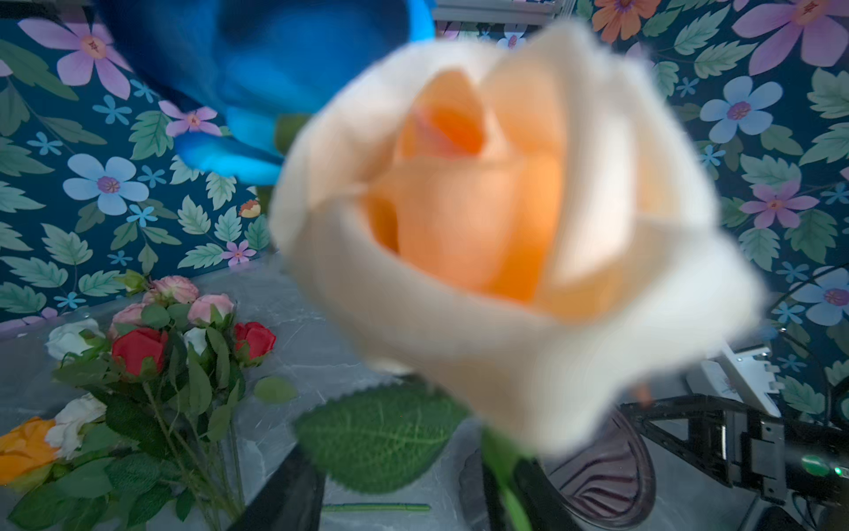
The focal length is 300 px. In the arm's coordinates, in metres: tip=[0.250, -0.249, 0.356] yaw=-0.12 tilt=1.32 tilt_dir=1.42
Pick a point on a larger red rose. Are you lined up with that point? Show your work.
Larger red rose: at (143, 344)
Spot straight below the gripper: below the image
Error right in the image ≈ -0.301 m
Error up in the image ≈ 0.177 m
Image right, in the arm's axes = (cos(yaw), sin(yaw)) = (cos(-0.12), sin(-0.12)) = (0.993, -0.120)
Image up, in the arm's axes = (-sin(yaw), cos(yaw)) = (0.120, 0.993)
Move = error right · image right + error up · image up = -0.301 · (0.993, -0.120) + 0.177 · (0.120, 0.993) = (-0.278, 0.212) m
Goal = tip + move = (0.250, -0.249) + (-0.278, 0.212) = (-0.028, -0.037) m
Length of the move = √((-0.278)² + 0.212²) = 0.350 m
Lined up (within 0.02 m)? 0.350 ≥ 0.02, so no
